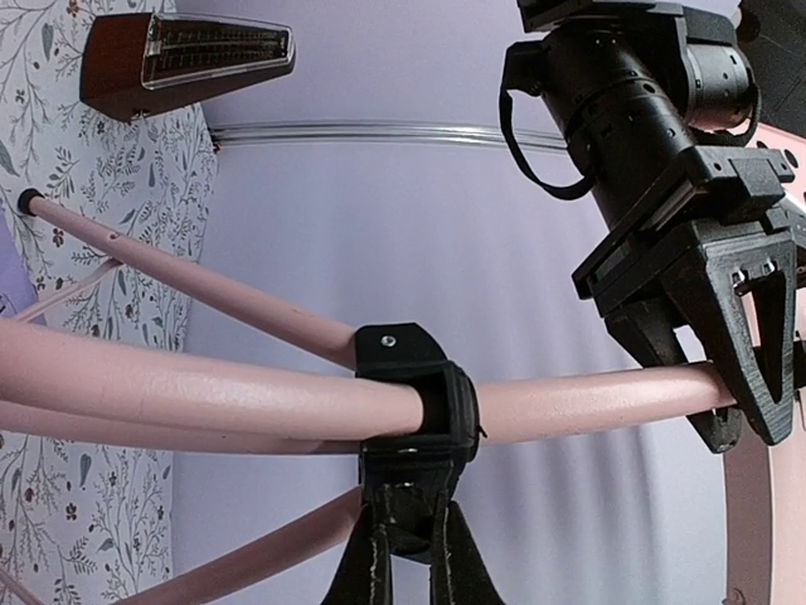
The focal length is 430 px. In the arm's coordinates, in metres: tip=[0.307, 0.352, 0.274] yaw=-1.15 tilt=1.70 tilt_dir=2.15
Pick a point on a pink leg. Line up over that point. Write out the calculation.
Pink leg: at (306, 330)
Going straight down, the gripper lands at: (410, 520)
Gap right in the picture ≈ -0.051 m
Gap up in the picture ≈ -0.032 m (as if seen from straight overhead; perspective puts the point's pixel above the landing spot)
Picture right, in the arm's axes = (cos(yaw), sin(yaw)) = (cos(-1.15), sin(-1.15)) = (0.408, -0.913)
Picture up, in the arm's axes = (-sin(yaw), cos(yaw)) = (0.913, 0.408)
Move = gap right * picture right + gap up * picture up = -0.051 * (0.408, -0.913) + (-0.032) * (0.913, 0.408) = (-0.050, 0.034) m
Target = tip + move = (0.307, 0.352) + (-0.050, 0.034) = (0.257, 0.386) m
Length of the move = sqrt((-0.050)^2 + 0.034^2) = 0.060 m
Lined up already (within 0.02 m)? 0.060 >= 0.02, so no
